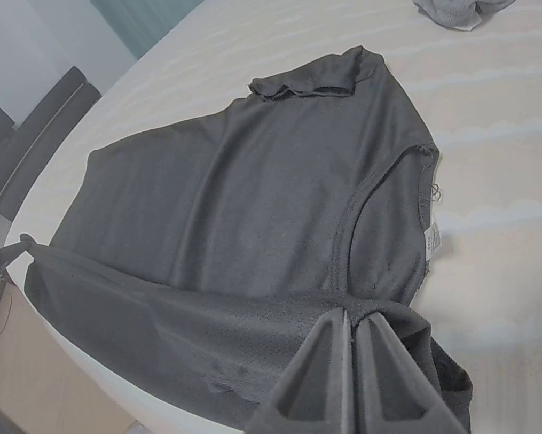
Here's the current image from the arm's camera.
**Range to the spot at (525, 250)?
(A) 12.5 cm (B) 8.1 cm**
A

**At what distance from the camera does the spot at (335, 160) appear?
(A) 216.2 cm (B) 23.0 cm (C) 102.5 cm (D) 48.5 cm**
B

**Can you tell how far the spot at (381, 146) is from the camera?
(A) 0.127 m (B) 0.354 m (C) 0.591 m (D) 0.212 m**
D

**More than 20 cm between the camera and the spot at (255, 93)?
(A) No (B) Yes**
B

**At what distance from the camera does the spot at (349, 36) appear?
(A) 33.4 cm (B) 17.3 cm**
A

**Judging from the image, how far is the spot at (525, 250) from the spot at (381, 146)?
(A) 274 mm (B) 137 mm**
B

